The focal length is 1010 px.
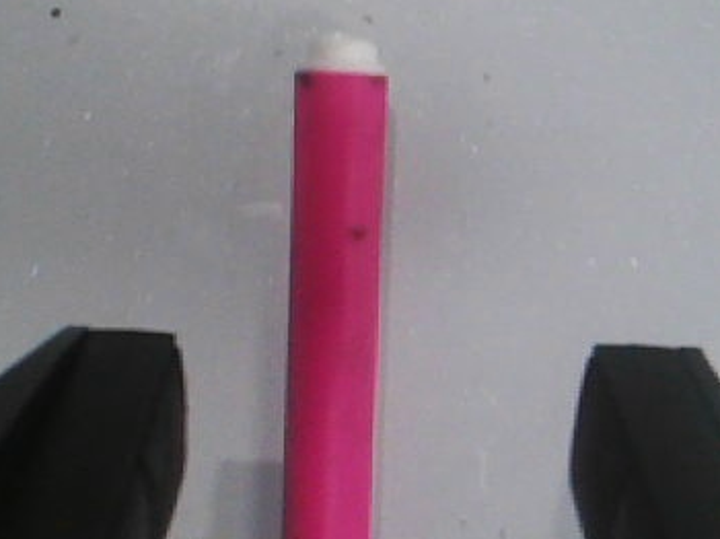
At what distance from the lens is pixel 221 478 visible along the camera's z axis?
0.618 feet

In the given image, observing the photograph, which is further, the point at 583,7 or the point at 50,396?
the point at 583,7

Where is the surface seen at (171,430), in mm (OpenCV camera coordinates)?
(-19, 16, 105)

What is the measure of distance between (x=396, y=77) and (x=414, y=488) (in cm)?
7.4

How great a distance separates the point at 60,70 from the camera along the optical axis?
183 millimetres

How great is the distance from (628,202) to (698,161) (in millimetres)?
14

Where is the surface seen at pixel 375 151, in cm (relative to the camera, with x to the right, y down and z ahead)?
(0.3, -2.0, 17.3)

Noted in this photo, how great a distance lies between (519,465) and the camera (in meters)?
0.184

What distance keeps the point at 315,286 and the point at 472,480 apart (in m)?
0.045

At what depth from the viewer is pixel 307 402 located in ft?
0.590

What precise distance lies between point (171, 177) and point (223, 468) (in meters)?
0.053

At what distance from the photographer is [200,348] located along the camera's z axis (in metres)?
0.186

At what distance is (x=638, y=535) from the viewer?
0.089 meters

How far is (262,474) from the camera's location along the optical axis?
0.187 meters

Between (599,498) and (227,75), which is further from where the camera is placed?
(227,75)

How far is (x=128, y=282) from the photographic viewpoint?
186mm

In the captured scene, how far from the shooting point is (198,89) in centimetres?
18.1

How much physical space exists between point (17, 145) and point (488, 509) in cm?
10.8

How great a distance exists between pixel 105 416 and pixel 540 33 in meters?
0.111

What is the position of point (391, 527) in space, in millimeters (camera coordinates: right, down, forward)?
(6, 46, 187)
